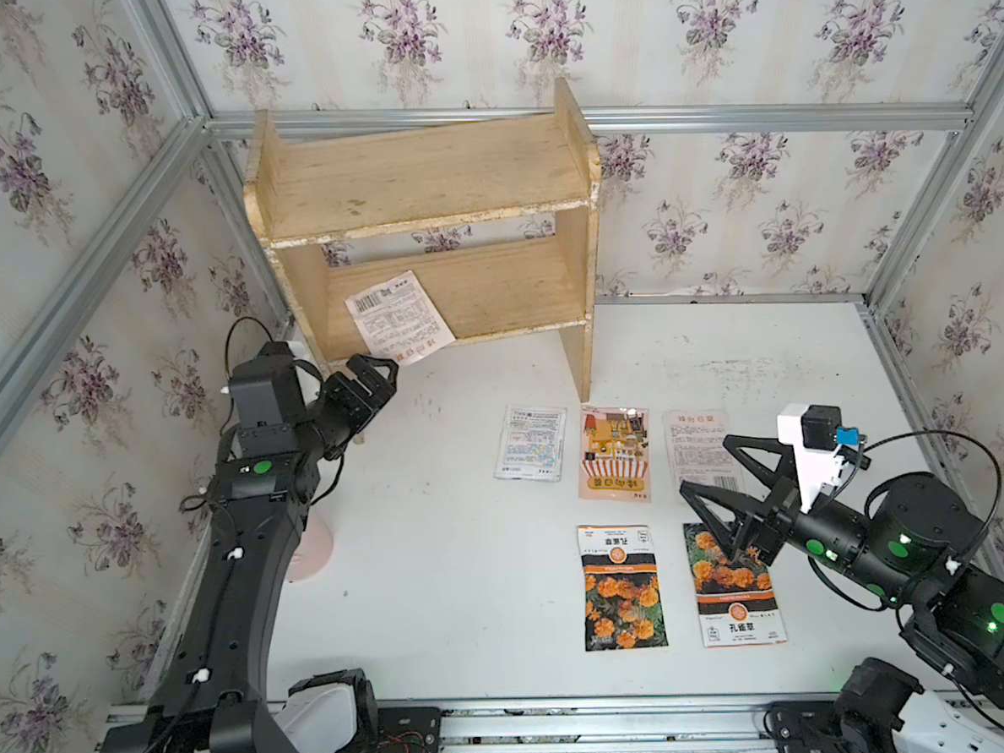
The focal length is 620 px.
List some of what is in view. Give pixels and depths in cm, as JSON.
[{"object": "white printed seed packet", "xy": [533, 438], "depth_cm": 102.2}, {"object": "orange marigold seed packet", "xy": [623, 607], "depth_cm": 84.6}]
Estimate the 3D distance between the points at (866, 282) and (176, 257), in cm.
124.5
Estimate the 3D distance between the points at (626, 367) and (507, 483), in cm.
31.3
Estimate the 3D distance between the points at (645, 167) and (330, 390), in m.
0.66
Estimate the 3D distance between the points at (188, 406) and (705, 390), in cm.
84.7
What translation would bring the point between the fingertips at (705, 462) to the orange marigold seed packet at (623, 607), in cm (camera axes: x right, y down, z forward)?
-6.1, 23.5, 22.2
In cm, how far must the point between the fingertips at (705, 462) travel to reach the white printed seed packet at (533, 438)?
44.3
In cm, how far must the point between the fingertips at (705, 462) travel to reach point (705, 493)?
6.0
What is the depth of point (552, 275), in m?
0.97
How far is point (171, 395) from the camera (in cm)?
91.5
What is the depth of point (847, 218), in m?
1.14
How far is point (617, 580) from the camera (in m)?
0.87
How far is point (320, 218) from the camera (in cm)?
71.9
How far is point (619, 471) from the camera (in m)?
0.98
